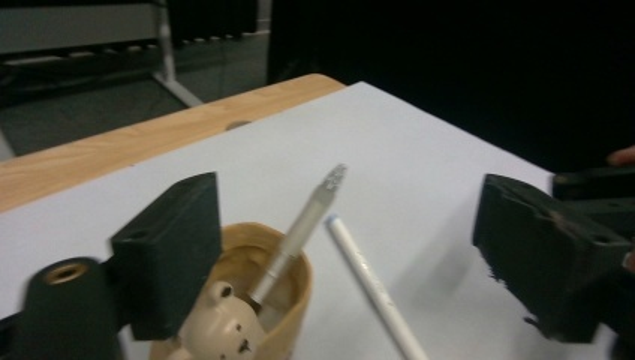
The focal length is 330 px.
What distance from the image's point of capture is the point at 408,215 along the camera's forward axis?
0.328 m

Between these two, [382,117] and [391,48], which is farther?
[391,48]

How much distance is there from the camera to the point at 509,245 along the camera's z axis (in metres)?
0.080

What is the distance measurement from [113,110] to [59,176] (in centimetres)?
135.1

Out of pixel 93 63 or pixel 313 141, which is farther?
pixel 93 63

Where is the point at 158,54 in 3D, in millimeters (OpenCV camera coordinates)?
(-956, -754, 1941)

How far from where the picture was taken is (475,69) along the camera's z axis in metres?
0.929

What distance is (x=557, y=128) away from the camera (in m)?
0.833

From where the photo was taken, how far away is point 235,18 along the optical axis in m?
2.303

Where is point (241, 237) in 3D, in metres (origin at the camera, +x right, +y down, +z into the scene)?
(-0.043, 0.033, 0.186)

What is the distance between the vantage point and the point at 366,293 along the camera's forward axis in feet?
0.827

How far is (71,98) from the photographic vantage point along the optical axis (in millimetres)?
1461

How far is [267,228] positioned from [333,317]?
3.72 inches

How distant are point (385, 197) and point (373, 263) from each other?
0.294 feet

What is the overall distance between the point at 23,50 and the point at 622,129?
6.417 ft

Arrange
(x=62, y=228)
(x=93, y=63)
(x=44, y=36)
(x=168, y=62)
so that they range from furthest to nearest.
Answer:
(x=93, y=63) → (x=168, y=62) → (x=44, y=36) → (x=62, y=228)

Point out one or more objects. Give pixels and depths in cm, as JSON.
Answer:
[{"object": "silver pen", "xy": [300, 228], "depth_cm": 16.5}, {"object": "cup", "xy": [292, 293], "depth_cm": 18.6}]

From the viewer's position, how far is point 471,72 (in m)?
0.941
